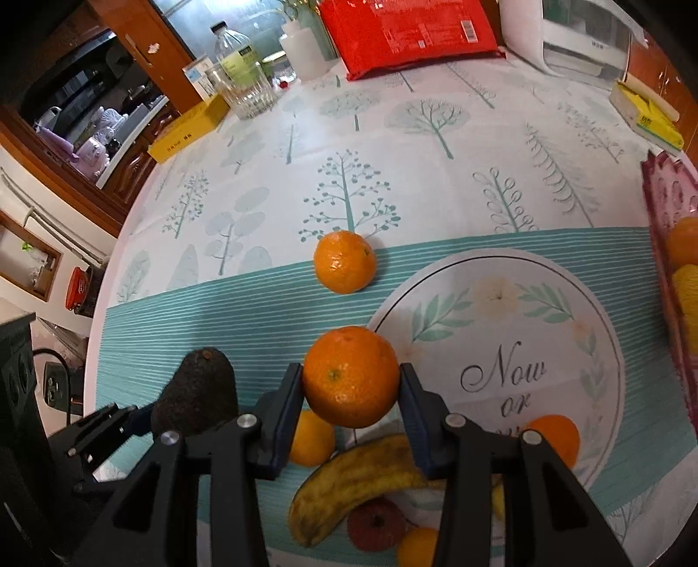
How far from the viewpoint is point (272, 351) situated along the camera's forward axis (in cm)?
18.8

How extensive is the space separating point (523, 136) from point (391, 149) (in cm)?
14.9

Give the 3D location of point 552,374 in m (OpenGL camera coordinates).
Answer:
(0.130, -0.047, -0.129)

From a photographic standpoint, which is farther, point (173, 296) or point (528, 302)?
point (173, 296)

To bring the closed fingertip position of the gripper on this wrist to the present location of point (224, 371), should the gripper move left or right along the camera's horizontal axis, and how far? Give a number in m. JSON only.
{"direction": "left", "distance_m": 0.078}

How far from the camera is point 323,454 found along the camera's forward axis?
5.23 inches

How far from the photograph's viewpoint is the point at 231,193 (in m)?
0.275

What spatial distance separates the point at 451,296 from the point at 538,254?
7.7 cm

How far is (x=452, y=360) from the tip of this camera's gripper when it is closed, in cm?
6.6

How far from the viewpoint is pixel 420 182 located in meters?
0.206

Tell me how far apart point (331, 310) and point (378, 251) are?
0.055m

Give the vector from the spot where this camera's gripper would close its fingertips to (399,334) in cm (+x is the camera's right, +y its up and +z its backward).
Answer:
(3.1, 1.5, -3.9)

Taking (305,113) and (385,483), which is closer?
(385,483)

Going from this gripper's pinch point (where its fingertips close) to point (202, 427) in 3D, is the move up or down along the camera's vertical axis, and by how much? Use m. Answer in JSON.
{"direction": "down", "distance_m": 0.034}

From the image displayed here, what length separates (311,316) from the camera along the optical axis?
18.9 cm

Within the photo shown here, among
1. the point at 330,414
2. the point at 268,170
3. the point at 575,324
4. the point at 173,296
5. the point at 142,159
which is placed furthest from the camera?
the point at 142,159

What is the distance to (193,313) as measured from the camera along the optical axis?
226mm

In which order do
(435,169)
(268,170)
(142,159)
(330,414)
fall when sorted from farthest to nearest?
(142,159) > (268,170) > (435,169) > (330,414)

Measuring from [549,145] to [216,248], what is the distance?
0.369 metres

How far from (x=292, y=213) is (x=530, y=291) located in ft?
0.679

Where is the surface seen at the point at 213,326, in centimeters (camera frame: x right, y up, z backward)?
(-12.1, -2.3, -21.3)

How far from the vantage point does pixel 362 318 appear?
17.9 centimetres

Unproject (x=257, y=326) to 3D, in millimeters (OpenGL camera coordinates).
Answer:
(-72, -20, -200)

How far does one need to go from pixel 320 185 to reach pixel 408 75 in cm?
26.3

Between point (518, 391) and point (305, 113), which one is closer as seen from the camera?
point (518, 391)

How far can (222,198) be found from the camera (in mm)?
278

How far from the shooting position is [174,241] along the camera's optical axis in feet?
0.920
